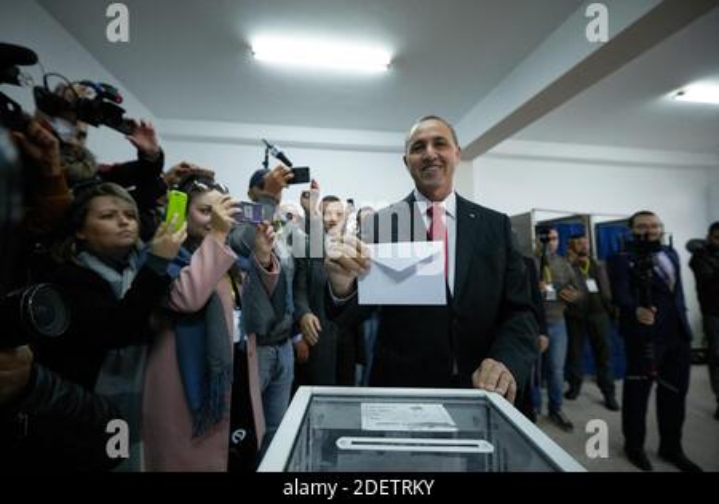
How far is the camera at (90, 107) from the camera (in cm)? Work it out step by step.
Edge pixels: (33, 96), (133, 119)
Real size ≈ 28.7 cm
Apparent size = sqrt((133 - 33)^2 + (119 - 96)^2) = 103 px
Focal length ≈ 340 px
Distance from the camera = focal length * real size / apparent size = 340 * 28.7 / 103 = 94.7 cm
